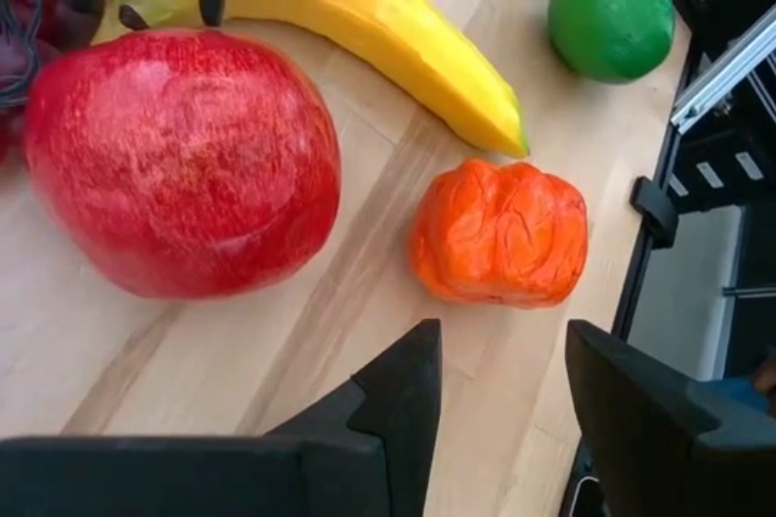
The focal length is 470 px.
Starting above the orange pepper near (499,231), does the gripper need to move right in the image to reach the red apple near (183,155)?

No.

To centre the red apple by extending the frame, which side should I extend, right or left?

Left.

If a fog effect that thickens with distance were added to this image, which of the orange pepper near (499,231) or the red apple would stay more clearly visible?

The red apple.

